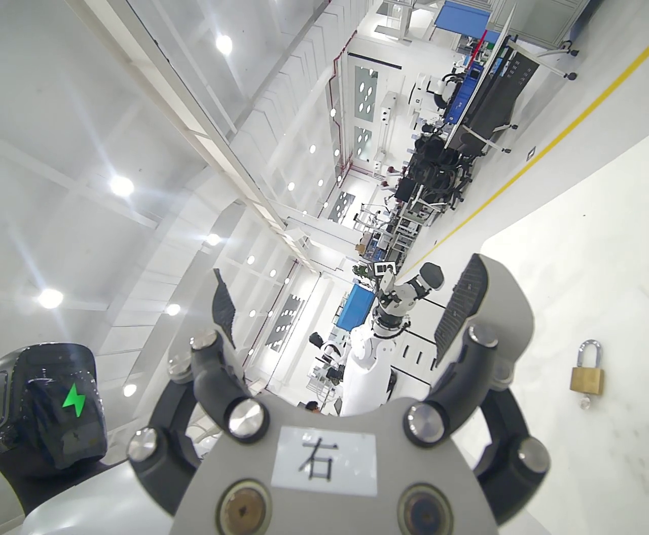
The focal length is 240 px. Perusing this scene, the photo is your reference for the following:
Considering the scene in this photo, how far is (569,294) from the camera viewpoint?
1.288 feet

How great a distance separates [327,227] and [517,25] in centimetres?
484.8

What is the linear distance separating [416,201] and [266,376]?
594.6cm

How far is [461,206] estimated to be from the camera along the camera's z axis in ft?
13.061

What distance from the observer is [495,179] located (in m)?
2.942

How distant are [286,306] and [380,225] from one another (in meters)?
3.568

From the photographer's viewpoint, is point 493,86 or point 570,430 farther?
point 493,86

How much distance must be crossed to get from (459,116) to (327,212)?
4.870m

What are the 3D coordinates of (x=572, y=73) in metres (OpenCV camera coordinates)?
(2.099, -1.561, 1.820)

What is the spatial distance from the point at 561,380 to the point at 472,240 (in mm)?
3009

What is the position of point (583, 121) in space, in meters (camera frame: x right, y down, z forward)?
(1.874, -0.988, 1.591)

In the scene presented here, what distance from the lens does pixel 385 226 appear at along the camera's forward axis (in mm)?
6796

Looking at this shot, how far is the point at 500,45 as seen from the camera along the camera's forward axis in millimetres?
2037

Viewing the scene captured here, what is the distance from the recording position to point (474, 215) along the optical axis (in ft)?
10.526

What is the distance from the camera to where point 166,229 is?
3.525 m

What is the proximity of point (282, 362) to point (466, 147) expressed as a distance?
21.431 feet

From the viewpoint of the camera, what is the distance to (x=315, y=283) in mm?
7116

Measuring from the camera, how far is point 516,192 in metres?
2.278

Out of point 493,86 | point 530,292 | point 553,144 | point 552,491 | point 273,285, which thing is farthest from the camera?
point 273,285

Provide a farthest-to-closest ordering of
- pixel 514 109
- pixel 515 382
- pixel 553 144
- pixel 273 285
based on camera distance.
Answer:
pixel 273 285 > pixel 514 109 > pixel 553 144 > pixel 515 382

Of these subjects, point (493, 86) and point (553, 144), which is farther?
point (493, 86)

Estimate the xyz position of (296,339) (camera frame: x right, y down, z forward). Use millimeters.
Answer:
(-825, 2346, 6810)

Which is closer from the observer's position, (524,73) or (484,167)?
(524,73)
